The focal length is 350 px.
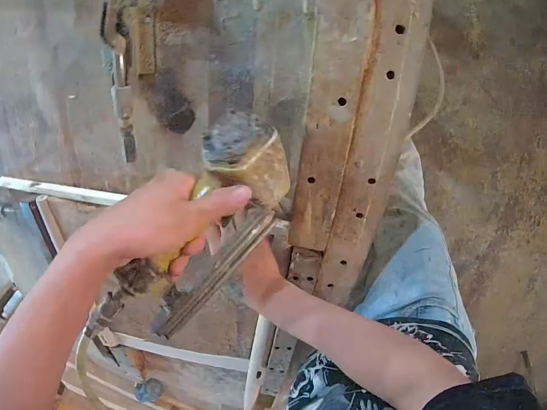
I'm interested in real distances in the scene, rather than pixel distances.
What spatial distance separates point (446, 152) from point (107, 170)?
1052mm

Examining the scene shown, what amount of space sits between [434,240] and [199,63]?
17.42 inches

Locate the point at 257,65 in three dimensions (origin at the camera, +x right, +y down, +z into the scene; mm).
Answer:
(-15, -165, 384)

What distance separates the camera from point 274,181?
0.338 m

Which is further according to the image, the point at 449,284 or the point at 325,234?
the point at 449,284

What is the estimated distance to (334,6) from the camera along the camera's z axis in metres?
0.279

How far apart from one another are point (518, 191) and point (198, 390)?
1.332m

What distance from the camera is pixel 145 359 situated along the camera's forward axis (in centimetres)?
82.6

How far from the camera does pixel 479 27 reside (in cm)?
84.3

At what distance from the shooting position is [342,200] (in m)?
0.406

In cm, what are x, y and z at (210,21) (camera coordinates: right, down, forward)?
(-6.8, -21.7, 35.9)

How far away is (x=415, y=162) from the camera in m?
0.789

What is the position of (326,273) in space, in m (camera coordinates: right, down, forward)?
(0.077, 0.097, 0.478)

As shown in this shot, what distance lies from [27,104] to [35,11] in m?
0.160

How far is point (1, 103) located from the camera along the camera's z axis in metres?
0.441

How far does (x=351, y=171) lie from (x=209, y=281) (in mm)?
204

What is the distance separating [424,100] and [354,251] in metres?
0.730

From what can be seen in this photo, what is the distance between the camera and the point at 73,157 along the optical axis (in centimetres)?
50.1

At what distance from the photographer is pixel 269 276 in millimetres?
454
